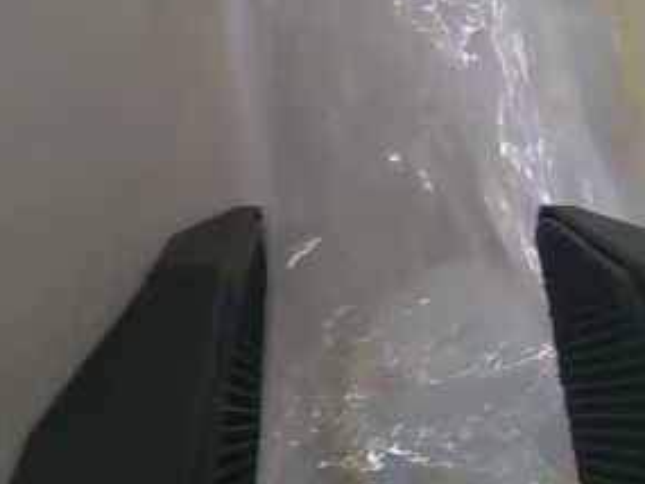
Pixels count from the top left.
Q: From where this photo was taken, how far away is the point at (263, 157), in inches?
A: 4.4 in
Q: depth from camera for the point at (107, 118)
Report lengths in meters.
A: 0.096 m
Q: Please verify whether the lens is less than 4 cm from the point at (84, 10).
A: No
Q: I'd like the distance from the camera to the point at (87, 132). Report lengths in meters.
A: 0.094 m
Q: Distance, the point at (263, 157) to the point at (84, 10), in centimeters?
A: 2.8 cm
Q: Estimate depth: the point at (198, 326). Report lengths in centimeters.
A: 8.0 cm
